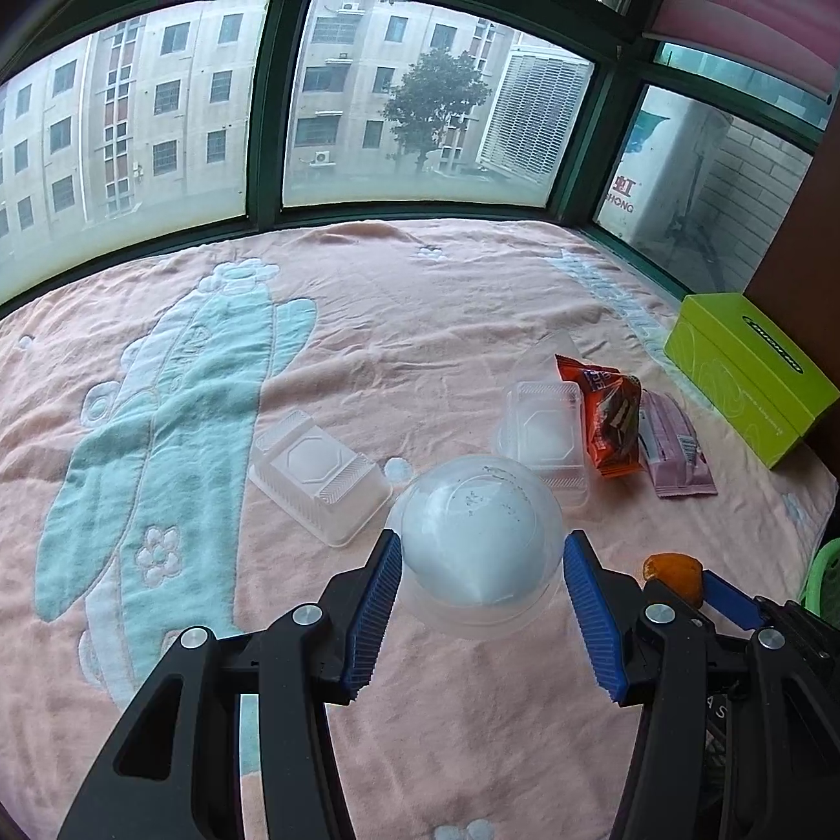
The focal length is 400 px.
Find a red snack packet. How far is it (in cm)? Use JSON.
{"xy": [611, 395], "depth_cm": 27.8}
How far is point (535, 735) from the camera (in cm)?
16.2
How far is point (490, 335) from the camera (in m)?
0.39
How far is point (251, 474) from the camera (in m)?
0.23
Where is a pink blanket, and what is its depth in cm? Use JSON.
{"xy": [500, 739], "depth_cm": 15.9}
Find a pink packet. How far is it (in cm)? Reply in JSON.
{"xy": [669, 444], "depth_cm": 31.3}
